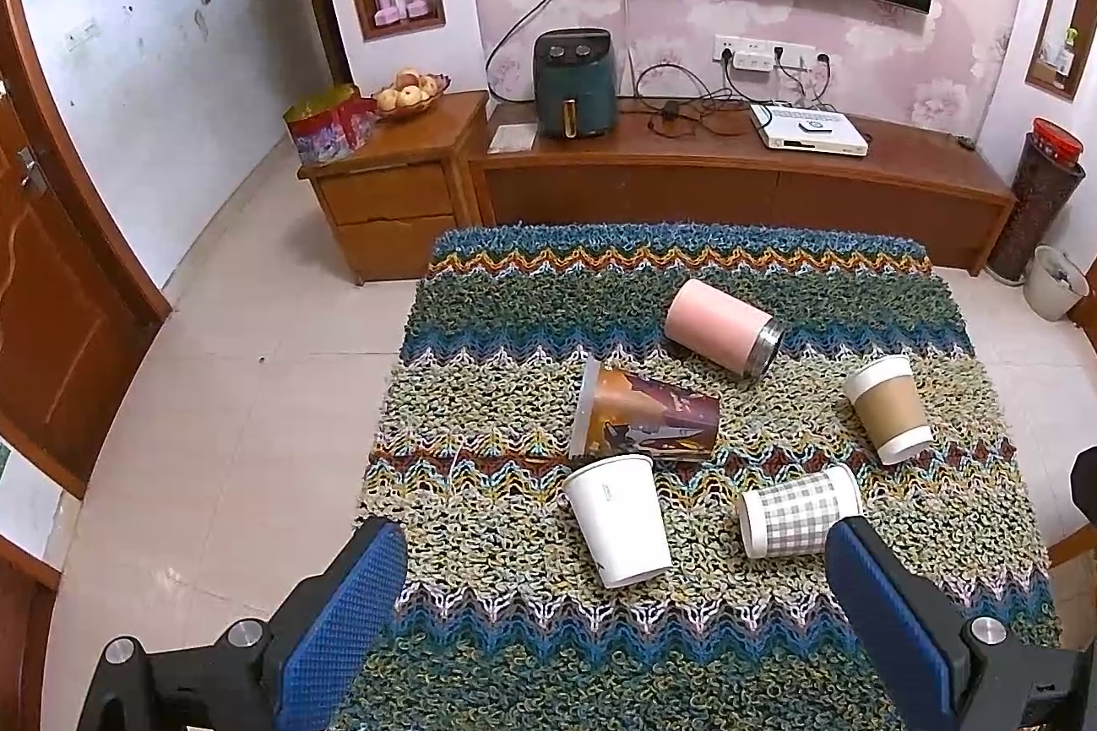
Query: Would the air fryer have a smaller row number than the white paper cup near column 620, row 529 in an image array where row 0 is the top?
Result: yes
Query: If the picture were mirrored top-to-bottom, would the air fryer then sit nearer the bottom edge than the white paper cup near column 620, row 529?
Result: yes
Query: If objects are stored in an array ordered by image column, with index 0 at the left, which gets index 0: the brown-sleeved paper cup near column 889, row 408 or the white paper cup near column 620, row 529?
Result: the white paper cup
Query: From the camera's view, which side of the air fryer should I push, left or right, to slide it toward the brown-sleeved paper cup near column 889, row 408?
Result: left
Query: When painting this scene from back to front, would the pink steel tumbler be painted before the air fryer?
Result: no
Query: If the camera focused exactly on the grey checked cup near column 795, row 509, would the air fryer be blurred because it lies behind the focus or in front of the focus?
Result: behind the focus
